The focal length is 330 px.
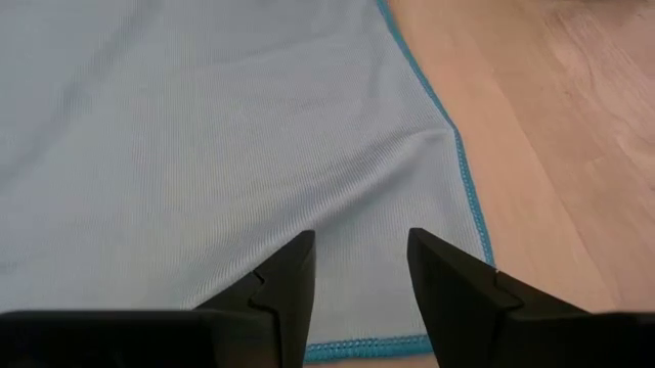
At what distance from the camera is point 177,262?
15.1 centimetres

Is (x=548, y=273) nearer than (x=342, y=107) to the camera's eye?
Yes

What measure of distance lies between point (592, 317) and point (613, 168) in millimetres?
177

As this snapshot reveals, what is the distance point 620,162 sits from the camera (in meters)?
0.173

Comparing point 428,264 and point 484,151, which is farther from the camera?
point 484,151

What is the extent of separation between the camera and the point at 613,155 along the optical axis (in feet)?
0.575

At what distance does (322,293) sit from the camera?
5.60 inches

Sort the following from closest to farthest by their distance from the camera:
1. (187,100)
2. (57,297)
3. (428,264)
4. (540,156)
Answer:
(428,264) → (57,297) → (540,156) → (187,100)

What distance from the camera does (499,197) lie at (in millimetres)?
164

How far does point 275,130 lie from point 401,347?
0.415 ft

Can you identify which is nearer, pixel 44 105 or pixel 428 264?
pixel 428 264

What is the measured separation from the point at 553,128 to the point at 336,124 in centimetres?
12.3

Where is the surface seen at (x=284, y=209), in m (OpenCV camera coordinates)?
(-0.022, 0.011, 0.163)

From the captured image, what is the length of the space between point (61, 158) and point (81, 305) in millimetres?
88

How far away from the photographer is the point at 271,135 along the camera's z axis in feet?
0.612

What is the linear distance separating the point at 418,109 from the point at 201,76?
0.138 m

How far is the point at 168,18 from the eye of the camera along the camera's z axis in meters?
0.245

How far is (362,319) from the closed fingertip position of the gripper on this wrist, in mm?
46

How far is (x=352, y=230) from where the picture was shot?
0.157 m

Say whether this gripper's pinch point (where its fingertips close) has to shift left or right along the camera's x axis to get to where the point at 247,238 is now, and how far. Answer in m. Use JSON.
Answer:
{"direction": "left", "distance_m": 0.049}

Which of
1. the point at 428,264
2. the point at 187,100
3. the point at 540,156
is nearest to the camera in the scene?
the point at 428,264

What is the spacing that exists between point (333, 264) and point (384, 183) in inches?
1.95

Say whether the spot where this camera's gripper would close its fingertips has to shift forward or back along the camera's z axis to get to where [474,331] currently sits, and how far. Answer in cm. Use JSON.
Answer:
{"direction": "back", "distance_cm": 4.3}

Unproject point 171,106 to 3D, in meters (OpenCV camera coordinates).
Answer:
(-0.095, -0.048, 0.200)

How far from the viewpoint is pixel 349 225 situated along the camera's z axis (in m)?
0.158

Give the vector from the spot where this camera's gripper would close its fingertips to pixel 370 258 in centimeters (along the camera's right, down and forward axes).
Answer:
(0.8, 1.4, 4.1)

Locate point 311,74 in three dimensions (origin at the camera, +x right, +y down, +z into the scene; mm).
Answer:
(-11, -72, 212)
